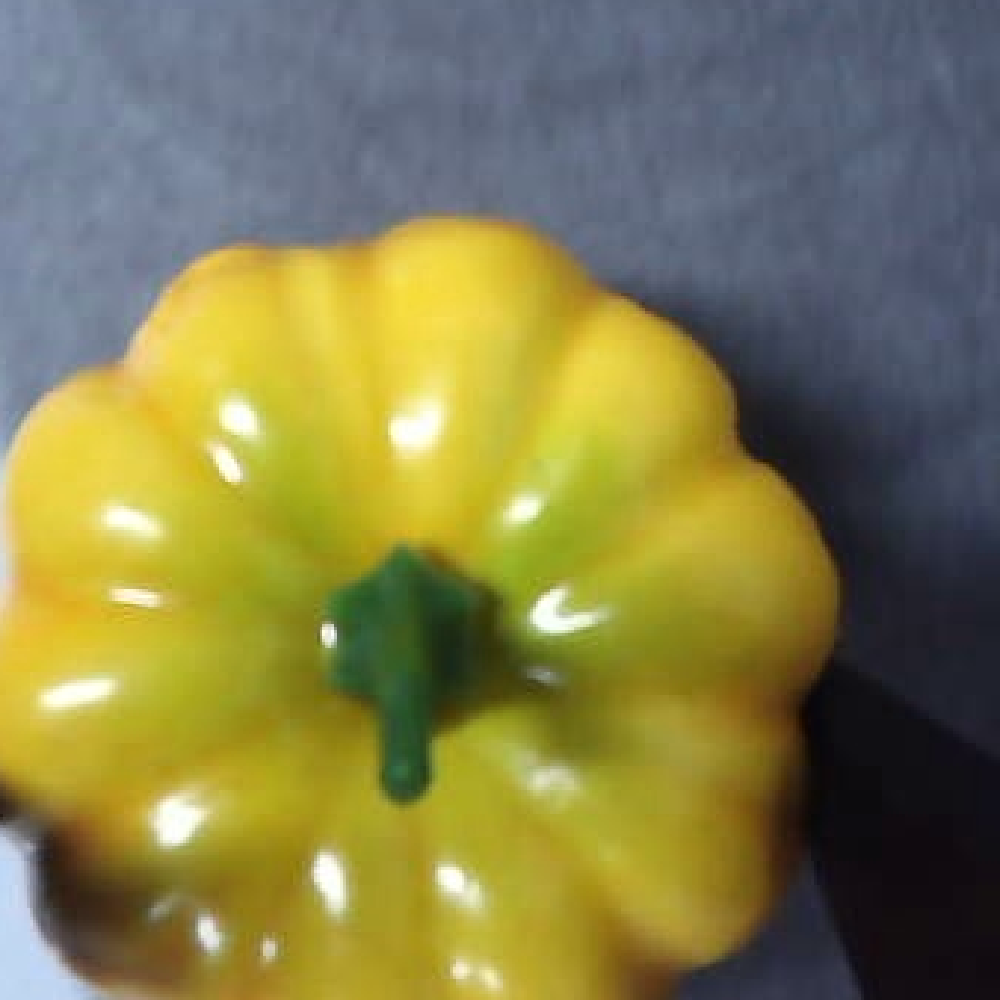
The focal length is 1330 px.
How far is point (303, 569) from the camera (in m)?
0.11
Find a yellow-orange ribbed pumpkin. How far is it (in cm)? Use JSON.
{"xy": [392, 658], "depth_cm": 9.9}
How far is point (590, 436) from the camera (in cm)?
11.0
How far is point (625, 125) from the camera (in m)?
0.16
